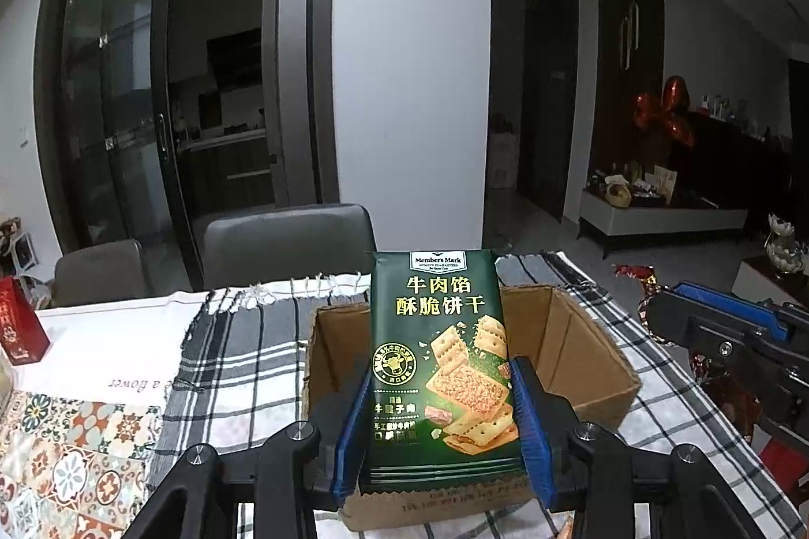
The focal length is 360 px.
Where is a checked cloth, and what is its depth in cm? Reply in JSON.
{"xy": [237, 388], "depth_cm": 39.4}
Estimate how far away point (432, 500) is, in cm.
23.1
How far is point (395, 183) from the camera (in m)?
1.367
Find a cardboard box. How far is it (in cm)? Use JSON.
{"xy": [580, 365], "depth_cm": 30.4}
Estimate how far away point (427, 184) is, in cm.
140.1
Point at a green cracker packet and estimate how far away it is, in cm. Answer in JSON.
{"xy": [445, 427], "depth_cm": 9.9}
